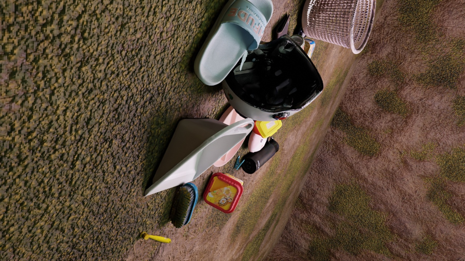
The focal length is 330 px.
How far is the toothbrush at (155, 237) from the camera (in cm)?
93.6
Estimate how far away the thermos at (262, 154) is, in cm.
138.1
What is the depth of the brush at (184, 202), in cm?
95.1
